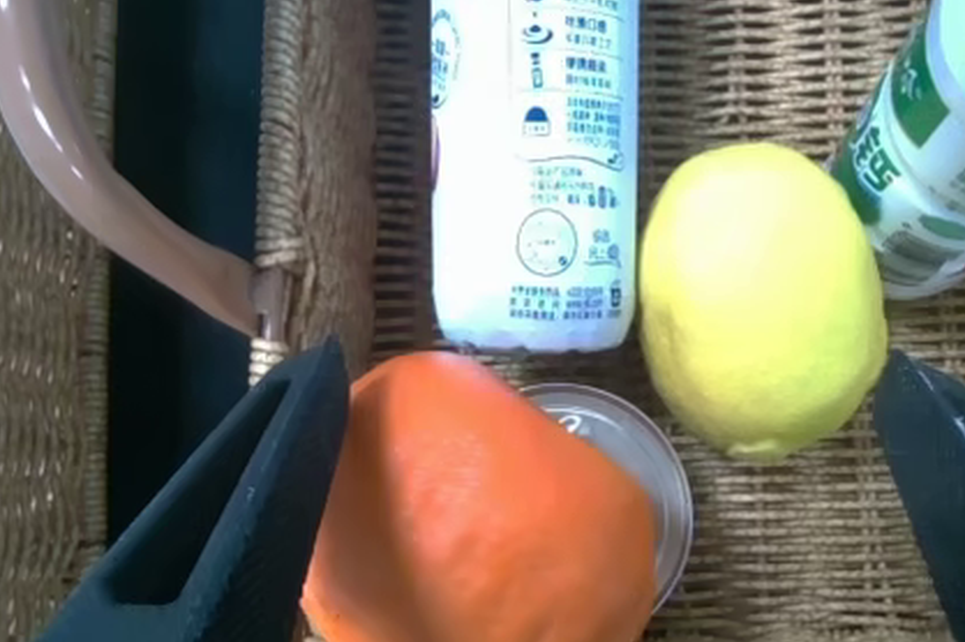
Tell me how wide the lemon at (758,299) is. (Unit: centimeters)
about 5.9 centimeters
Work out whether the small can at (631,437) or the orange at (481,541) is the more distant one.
the small can
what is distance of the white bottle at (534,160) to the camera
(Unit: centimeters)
about 16.2 centimeters
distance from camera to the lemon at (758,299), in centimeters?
about 17.3 centimeters
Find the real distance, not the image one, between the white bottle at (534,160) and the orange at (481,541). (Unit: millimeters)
about 88 millimeters
